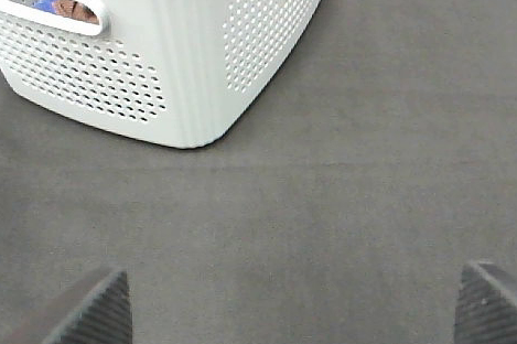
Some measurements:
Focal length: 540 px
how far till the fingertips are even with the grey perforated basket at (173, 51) about 29.5 centimetres
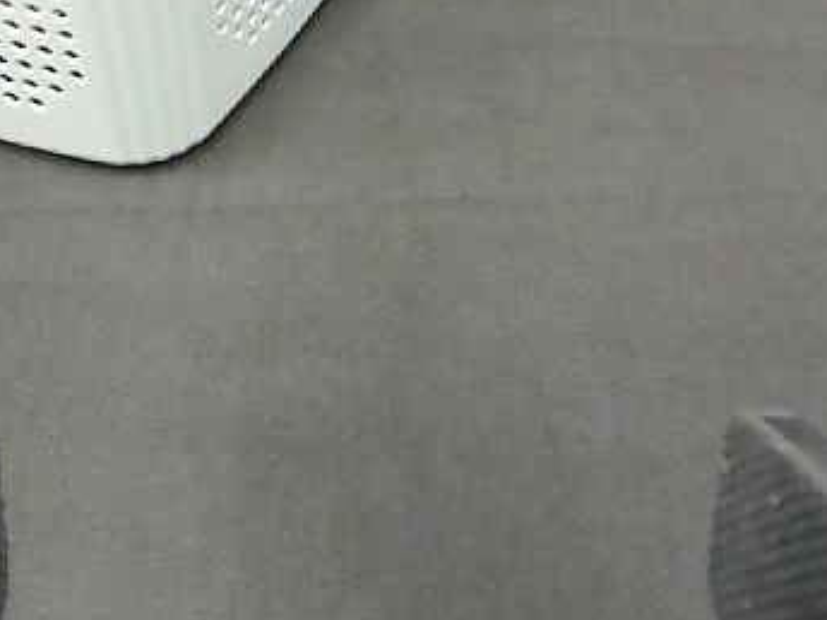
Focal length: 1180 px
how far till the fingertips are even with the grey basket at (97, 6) about 30.6 centimetres
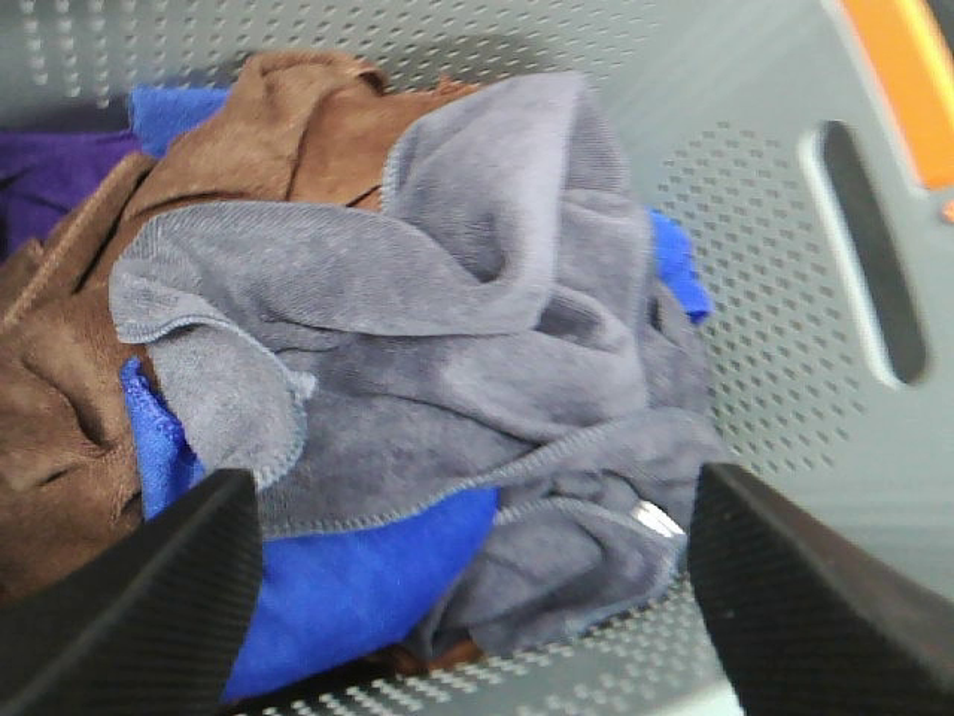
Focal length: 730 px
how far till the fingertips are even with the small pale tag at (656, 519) about 17.0 centimetres
